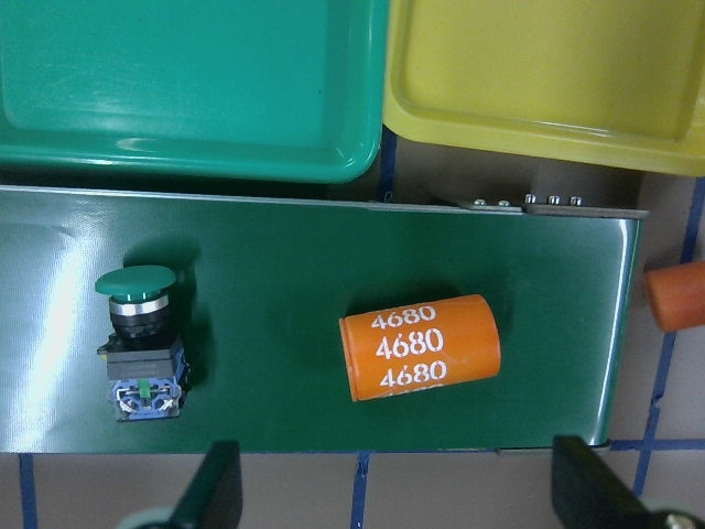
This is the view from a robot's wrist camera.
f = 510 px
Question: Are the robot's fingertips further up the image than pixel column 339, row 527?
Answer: yes

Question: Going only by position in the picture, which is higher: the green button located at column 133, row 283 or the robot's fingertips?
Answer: the green button located at column 133, row 283

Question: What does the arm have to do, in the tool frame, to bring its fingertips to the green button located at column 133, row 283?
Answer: left: 123 millimeters / up: 37 millimeters / forward: 101 millimeters

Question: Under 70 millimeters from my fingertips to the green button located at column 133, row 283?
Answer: no

